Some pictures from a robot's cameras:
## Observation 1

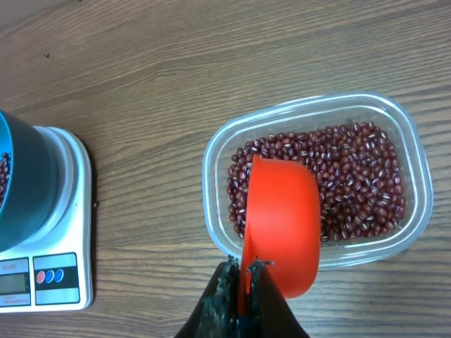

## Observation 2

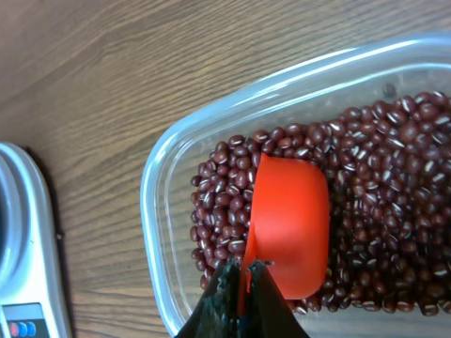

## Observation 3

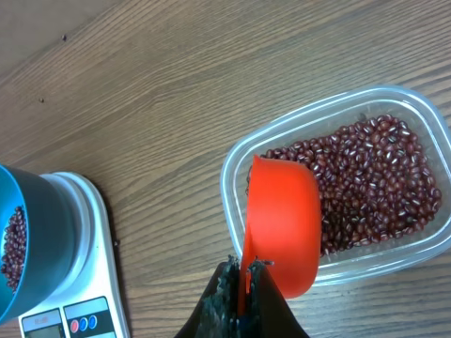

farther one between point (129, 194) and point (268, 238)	Point (129, 194).
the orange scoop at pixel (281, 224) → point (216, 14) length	30.7 cm.
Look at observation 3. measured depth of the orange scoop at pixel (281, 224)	11.5 cm.
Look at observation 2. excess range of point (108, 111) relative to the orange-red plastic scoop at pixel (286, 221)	15.7 cm.
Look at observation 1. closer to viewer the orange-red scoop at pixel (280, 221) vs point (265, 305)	Point (265, 305).
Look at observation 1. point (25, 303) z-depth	37.5 cm.
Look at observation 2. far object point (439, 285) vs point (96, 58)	Point (96, 58).
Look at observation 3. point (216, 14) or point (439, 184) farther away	Point (216, 14).
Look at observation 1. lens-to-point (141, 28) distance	40.8 cm.
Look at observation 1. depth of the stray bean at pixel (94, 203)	37.6 cm.
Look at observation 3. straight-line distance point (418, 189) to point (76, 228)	33.1 cm.
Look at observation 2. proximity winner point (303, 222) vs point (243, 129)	Point (303, 222).
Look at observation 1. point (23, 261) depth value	38.0 cm.
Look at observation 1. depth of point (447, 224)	22.9 cm.
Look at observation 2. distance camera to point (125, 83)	26.1 cm.
